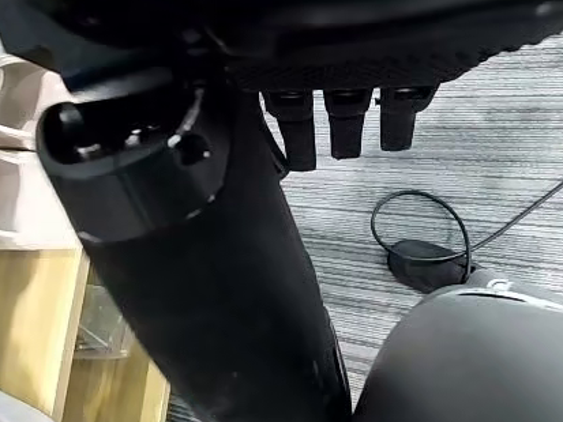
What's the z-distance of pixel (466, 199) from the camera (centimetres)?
56.1 centimetres
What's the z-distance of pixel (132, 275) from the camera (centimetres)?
7.0 centimetres
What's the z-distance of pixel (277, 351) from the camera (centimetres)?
8.5 centimetres
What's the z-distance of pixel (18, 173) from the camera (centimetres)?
39.2 centimetres
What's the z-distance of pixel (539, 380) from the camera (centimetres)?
7.3 centimetres
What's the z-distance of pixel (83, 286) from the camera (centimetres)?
41.5 centimetres
